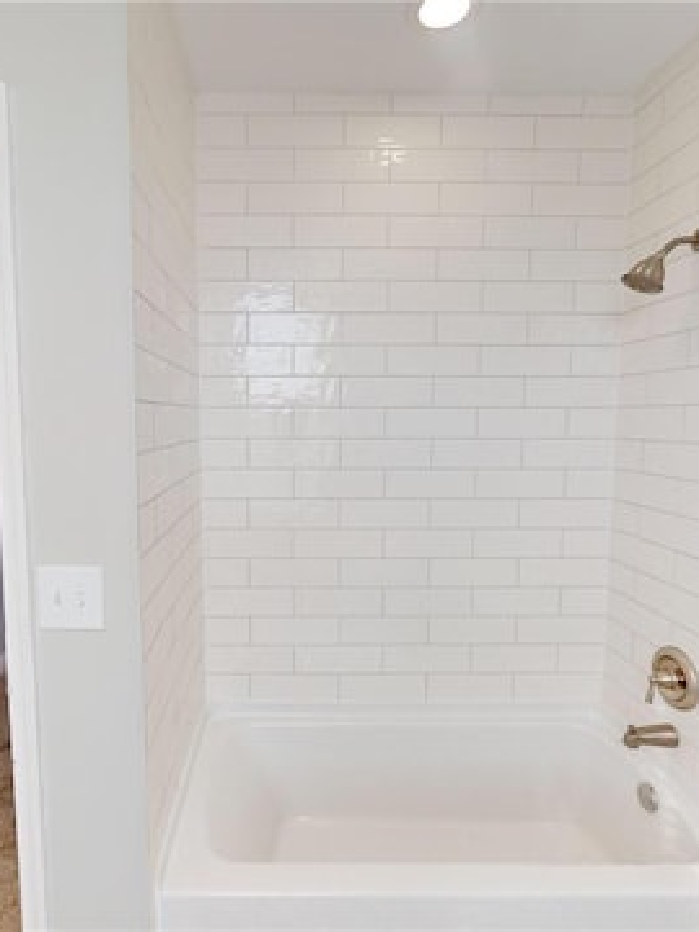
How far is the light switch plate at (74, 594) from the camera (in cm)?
118.3
